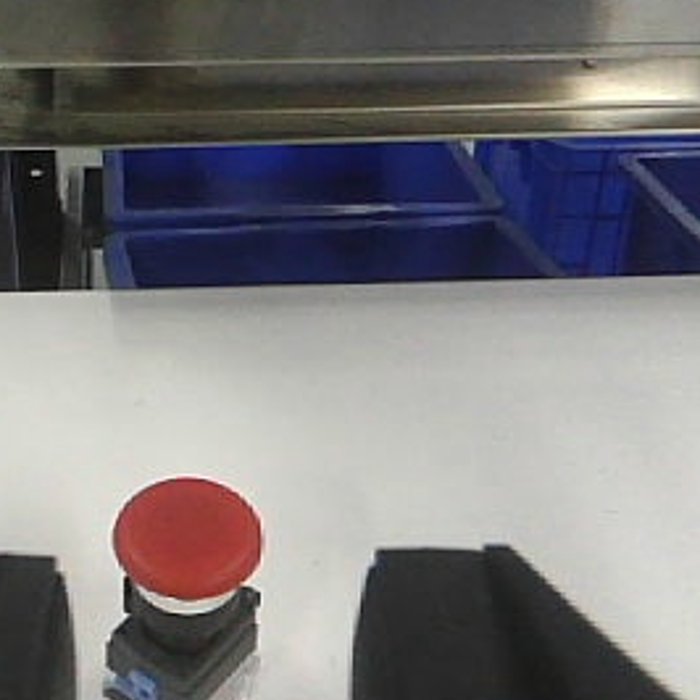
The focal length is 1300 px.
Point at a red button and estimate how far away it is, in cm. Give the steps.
Location: (185, 538)
Edge pixels: (114, 538), (261, 538)
Apparent size = 261 - 114 = 147 px
Real size ~ 3.7 cm
Distance = focal length * real size / apparent size = 1300 * 3.7 / 147 = 32.7 cm
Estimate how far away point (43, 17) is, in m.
0.458
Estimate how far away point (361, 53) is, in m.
0.471
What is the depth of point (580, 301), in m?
0.542
